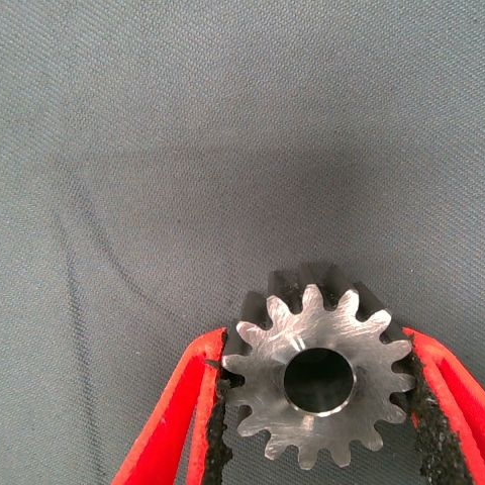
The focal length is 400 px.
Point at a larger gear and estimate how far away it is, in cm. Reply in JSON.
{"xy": [320, 384], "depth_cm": 8.3}
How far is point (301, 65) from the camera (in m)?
0.098
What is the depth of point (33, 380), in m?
0.110
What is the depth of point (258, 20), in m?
0.096
